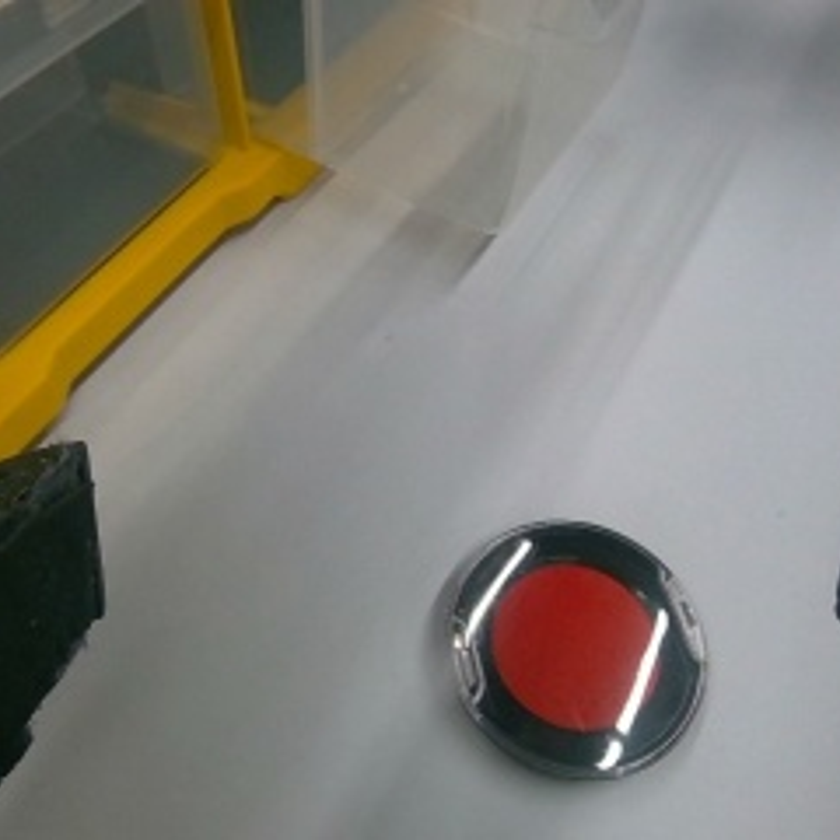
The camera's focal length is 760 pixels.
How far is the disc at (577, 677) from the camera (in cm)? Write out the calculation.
Real size ≈ 6.2 cm
Edges: (577, 523), (577, 775)
Size in pixels = 775 − 523 = 252 px
Distance from the camera = focal length × real size ÷ size in pixels = 760 × 6.2 ÷ 252 = 18.7 cm
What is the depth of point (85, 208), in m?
0.211
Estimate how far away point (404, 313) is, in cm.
25.3
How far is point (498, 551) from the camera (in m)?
0.198
